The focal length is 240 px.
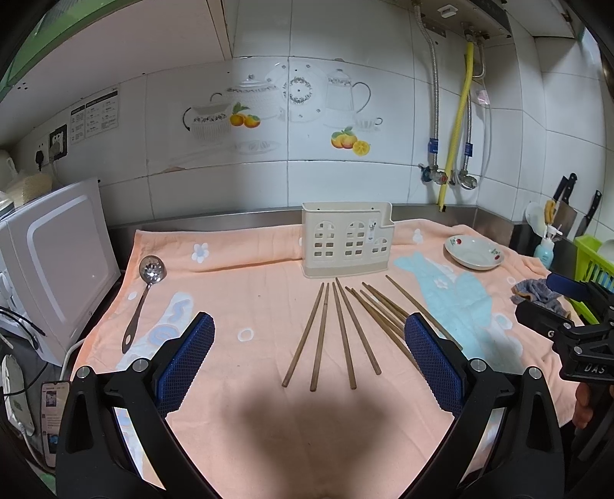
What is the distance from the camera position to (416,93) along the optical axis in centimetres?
48.3

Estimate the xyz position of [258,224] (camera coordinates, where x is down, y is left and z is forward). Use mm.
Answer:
(-51, 111, 515)

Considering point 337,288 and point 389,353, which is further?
point 337,288

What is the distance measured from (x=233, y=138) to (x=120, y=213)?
0.341 meters

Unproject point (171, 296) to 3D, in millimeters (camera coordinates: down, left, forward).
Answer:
(95, 272, 403)

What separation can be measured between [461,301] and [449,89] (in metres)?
0.589

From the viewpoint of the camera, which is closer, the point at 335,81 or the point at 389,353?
the point at 389,353

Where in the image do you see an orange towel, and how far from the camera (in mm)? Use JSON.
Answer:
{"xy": [250, 292], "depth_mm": 430}

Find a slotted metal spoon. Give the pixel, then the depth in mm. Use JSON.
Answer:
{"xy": [152, 269], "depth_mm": 437}

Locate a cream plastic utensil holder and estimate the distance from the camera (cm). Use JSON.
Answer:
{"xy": [345, 246], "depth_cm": 46.3}

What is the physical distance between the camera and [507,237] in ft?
1.781

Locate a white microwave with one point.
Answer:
(58, 261)

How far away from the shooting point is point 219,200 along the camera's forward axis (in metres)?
0.501

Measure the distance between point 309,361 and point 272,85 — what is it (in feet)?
1.713

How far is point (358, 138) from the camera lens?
512 mm

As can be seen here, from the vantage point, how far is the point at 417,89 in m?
0.478

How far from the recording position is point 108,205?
0.424 metres

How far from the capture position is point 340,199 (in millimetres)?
567

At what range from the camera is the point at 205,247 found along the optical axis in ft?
1.619

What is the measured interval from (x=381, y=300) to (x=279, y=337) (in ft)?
0.646

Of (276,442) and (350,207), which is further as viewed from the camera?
(350,207)
